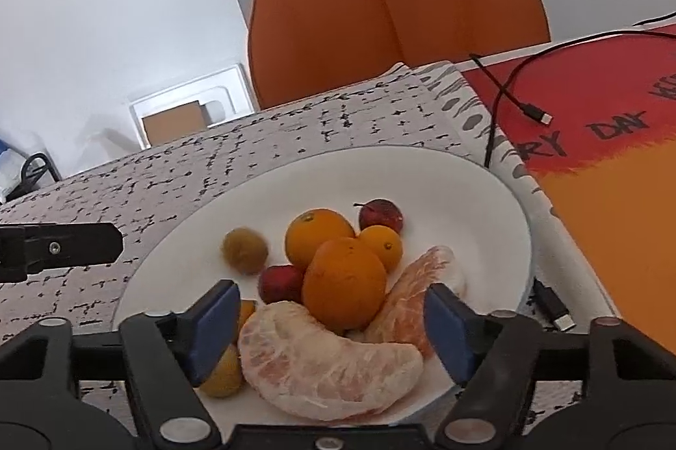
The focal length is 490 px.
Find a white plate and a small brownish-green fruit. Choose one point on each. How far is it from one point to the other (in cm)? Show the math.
White plate: pixel (478, 175), depth ≈ 24.3 cm
Small brownish-green fruit: pixel (244, 250), depth ≈ 26.9 cm
Difference in the image plane ≈ 13.2 cm
Depth difference = 26.9 - 24.3 = 2.6 cm
Straight-line distance = √(difference in the image plane² + depth difference²) = √(13.2² + 2.6²) = 13.5 cm
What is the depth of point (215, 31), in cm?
167.6
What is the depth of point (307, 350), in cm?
19.0
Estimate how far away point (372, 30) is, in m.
0.762
